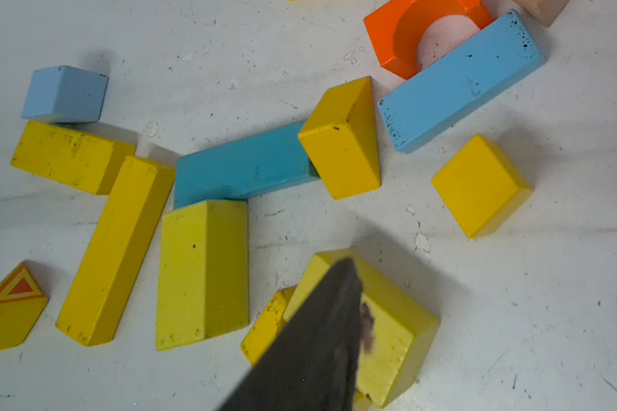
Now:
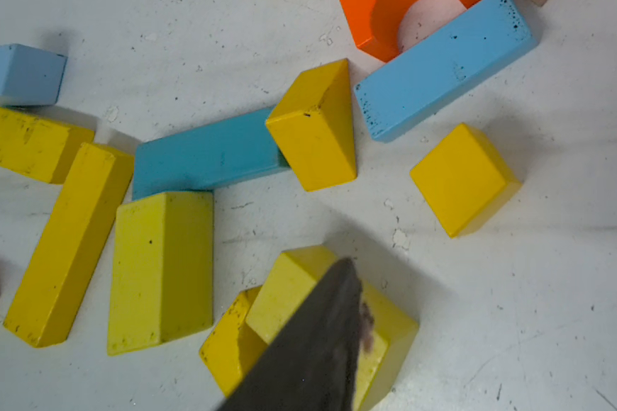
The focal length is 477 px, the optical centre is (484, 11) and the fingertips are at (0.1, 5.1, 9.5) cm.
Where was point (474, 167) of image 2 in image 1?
[489, 174]
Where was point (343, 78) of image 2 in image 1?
[367, 94]
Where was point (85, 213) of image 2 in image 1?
[130, 222]
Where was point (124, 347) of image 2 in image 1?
[171, 343]
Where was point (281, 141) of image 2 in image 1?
[311, 153]
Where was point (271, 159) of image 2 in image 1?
[302, 170]
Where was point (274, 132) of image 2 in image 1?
[306, 144]
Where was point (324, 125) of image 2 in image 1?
[351, 138]
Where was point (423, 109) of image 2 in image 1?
[442, 122]
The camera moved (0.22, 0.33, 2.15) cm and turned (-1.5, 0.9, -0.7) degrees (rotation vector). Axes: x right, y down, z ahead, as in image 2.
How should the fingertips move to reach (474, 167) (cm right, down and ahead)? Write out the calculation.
In image 1: (489, 174)
Lens distortion: small
Without the rotation = (489, 174) rotated by (1.5, -0.9, 0.7) degrees = (480, 160)
Parallax in y = 160 - 167 = -7 px, too small to triangulate
Depth by eye: about 18.8 cm
Right of the camera: about -0.4 cm
Down from the camera: about 5.7 cm
From the fingertips = (right, down, depth) - fingertips = (-0.4, 5.7, 18.8) - (0.1, 5.1, 9.5) = (-0.5, 0.6, 9.3) cm
Would closing now pinch that exact spot? no
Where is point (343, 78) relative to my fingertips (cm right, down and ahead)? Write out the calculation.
In image 1: (367, 94)
Lens distortion: small
Without the rotation = (367, 94) rotated by (1.5, -0.9, 0.7) degrees = (359, 80)
Parallax in x = 359 - 343 = 16 px
Pixels from centre = 359 - 484 = -125 px
Depth = (focal length * move right - pixels from centre * move ahead) / parallax = (477 * 0.22 - (-125) * 2.15) / 16 = (104.94 - (-268.75)) / 16 = 373.69 / 16 = 23.4 cm
Right of the camera: about -6.9 cm
Down from the camera: about 3.0 cm
From the fingertips = (right, down, depth) - fingertips = (-6.9, 3.0, 23.4) - (0.1, 5.1, 9.5) = (-7.0, -2.1, 13.9) cm
Would closing now pinch that exact spot? no
